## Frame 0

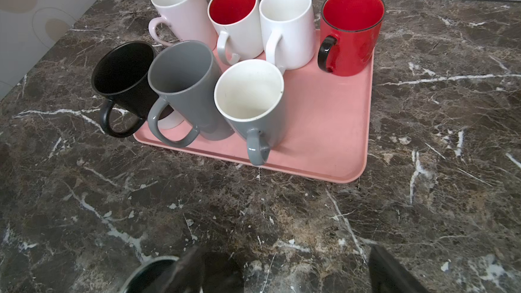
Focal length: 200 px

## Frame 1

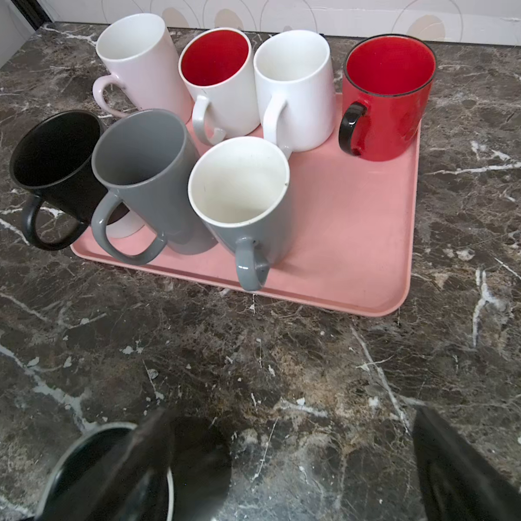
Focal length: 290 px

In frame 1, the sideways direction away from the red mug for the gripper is left.
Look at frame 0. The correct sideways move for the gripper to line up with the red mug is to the right.
